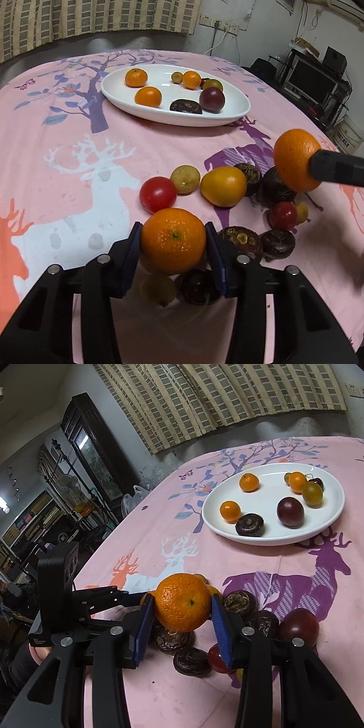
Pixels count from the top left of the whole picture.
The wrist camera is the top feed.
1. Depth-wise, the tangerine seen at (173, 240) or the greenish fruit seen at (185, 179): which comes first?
Should be the tangerine.
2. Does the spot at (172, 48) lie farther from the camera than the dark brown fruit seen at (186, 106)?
Yes
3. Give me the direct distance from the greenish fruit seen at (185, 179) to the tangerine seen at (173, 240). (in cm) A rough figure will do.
6 cm
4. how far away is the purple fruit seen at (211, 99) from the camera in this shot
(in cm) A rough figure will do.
The depth is 24 cm.
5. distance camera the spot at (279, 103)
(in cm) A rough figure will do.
It's 40 cm away.
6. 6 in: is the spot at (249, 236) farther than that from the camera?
No
